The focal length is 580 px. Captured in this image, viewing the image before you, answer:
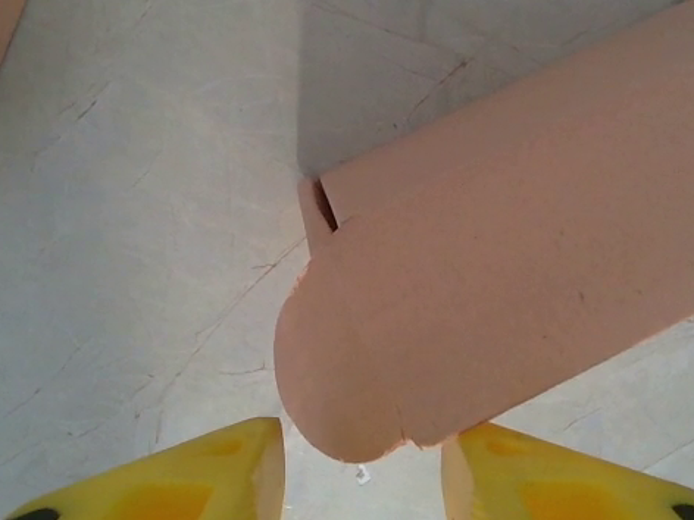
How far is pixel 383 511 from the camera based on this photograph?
0.239m

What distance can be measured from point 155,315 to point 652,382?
0.649 feet

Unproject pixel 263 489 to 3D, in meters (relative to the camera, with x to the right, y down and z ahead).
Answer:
(-0.011, 0.031, 0.079)

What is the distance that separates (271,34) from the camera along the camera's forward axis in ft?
0.611

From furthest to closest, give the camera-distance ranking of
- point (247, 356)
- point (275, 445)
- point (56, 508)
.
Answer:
point (247, 356), point (275, 445), point (56, 508)

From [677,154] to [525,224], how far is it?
28 mm

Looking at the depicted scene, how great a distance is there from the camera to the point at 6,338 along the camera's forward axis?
205mm

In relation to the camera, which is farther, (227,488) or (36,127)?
(36,127)

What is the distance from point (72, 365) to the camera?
21.0 cm

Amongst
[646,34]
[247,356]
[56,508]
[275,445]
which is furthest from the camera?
[247,356]

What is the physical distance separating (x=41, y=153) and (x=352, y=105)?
0.104m

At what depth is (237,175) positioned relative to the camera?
0.197 meters

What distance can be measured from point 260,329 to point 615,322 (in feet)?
0.475

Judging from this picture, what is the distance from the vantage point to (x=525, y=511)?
0.065 metres

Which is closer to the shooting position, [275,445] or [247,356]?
[275,445]

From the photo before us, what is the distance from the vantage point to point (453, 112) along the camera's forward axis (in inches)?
7.65

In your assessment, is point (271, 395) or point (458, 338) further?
point (271, 395)

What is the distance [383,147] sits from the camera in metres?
0.194

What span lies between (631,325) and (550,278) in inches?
0.56

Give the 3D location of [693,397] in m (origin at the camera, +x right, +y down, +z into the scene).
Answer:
(0.145, 0.057, 0.239)

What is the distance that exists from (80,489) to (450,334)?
0.054 meters

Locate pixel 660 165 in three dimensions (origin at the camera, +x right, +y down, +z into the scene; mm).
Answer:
(51, -16, 92)

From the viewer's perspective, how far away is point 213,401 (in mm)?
219
